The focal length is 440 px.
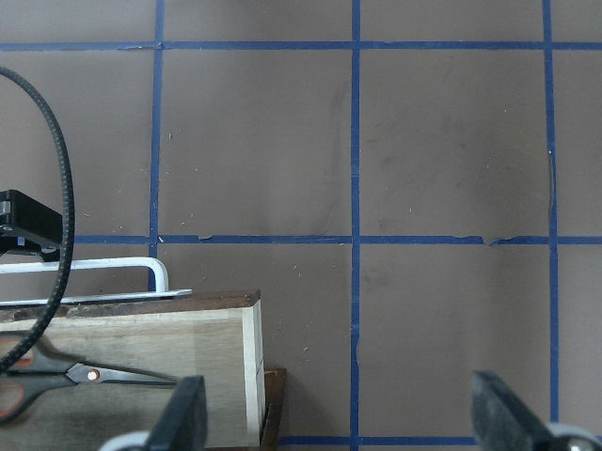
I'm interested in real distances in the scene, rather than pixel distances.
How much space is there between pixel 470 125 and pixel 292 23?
251mm

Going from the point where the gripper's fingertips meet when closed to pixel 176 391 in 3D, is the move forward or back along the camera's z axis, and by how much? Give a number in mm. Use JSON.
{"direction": "back", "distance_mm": 26}

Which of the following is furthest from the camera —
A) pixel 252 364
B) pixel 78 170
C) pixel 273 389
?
pixel 78 170

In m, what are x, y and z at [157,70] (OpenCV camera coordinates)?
(-0.177, -0.191, 0.533)

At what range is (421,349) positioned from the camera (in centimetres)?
51.9

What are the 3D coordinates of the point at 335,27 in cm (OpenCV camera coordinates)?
(4.1, -24.4, 53.4)

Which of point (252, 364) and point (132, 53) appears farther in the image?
point (132, 53)

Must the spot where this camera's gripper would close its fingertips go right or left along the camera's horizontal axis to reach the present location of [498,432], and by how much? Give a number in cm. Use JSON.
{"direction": "right", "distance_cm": 4.4}

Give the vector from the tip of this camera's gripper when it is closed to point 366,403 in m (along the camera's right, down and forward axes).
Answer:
(0.064, 0.152, 0.357)

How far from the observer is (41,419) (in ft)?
1.121

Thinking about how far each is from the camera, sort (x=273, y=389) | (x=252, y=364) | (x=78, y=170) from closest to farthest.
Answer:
(x=252, y=364) → (x=273, y=389) → (x=78, y=170)

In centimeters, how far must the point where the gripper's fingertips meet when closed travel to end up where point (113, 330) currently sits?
23.8

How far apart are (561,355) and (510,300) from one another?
0.089 metres

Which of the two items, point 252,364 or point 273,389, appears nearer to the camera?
point 252,364

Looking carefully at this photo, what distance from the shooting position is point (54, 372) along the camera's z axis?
0.337m

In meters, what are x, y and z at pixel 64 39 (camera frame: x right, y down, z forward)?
(-0.293, -0.231, 0.535)

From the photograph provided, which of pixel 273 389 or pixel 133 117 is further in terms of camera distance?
pixel 133 117

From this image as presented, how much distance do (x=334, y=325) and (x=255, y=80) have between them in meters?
0.312

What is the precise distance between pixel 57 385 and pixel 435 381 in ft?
1.299

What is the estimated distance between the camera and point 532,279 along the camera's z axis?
20.54 inches

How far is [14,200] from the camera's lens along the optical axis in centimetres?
30.1

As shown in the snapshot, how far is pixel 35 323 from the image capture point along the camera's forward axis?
0.324m

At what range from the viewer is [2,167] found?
53.0cm

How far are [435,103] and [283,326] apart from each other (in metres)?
0.326

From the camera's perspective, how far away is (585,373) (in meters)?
0.517

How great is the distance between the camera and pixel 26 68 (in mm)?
534

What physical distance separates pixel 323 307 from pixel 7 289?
38.1cm
